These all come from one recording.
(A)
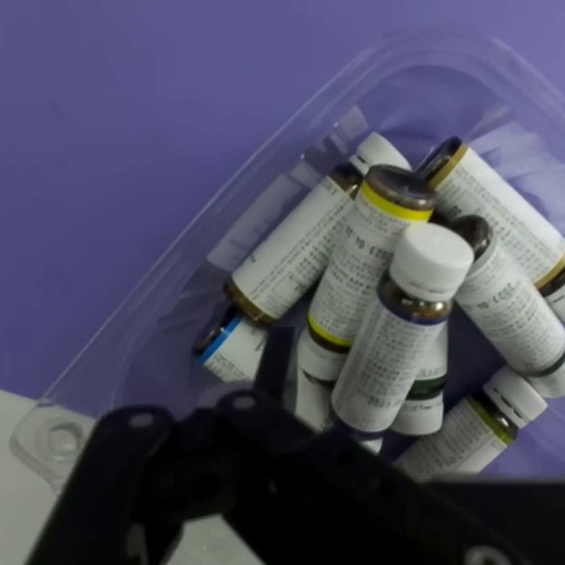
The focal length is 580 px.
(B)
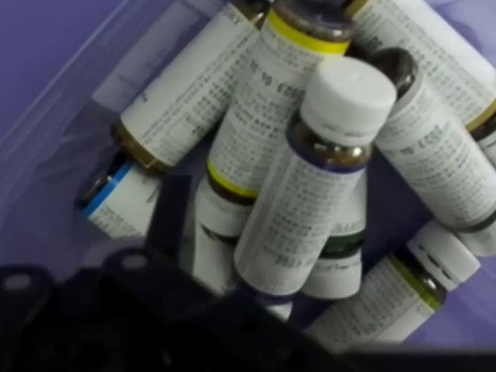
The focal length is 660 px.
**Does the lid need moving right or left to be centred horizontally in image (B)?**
left

